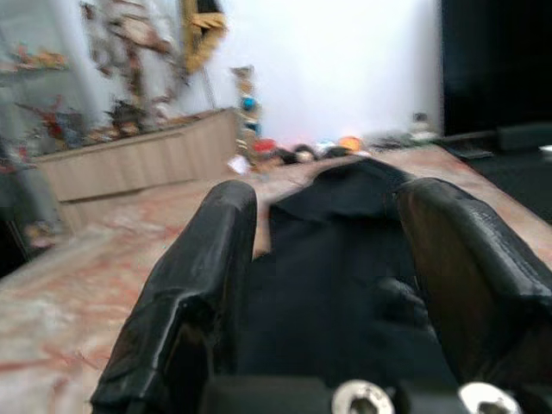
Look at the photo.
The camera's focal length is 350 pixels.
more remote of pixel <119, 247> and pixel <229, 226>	Pixel <119, 247>.
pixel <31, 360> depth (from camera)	38.0 centimeters.
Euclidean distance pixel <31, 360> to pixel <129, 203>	60.1 centimeters.
